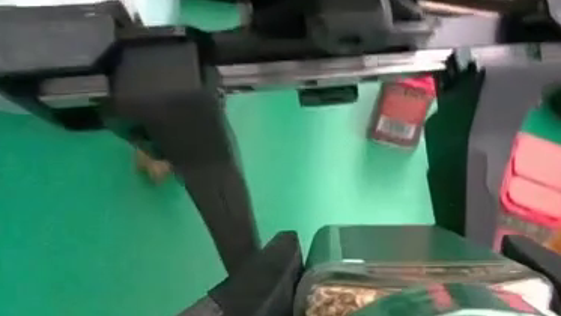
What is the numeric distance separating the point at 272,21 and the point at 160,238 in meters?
0.252

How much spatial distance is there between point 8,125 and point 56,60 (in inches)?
12.86

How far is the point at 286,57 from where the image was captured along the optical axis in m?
0.155

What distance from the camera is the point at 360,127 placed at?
428mm

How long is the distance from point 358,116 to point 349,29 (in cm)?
30.2

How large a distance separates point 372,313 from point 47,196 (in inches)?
14.35

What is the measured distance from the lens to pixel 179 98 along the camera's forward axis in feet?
0.440

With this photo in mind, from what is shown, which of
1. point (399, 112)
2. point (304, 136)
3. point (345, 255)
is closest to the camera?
point (345, 255)

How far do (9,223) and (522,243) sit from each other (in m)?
0.364

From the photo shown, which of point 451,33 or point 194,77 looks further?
point 451,33

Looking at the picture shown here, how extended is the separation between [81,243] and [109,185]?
4.7cm

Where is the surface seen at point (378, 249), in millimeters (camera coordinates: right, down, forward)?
(21, 19, 101)

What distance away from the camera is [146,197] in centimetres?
38.4

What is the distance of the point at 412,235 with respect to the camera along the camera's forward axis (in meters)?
0.113

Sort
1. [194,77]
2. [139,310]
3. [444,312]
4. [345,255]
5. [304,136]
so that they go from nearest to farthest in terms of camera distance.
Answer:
[444,312]
[345,255]
[194,77]
[139,310]
[304,136]

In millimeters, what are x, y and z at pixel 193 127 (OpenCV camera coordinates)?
(-23, -8, 139)

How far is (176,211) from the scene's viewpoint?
0.378 m

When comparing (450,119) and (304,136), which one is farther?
(304,136)

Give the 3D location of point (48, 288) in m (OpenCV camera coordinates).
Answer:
(-0.149, 0.086, 0.345)

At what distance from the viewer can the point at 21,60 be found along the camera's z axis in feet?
0.426

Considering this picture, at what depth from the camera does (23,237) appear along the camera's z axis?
36.5 centimetres

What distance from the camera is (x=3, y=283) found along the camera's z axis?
34.7cm

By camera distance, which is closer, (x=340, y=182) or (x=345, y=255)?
(x=345, y=255)
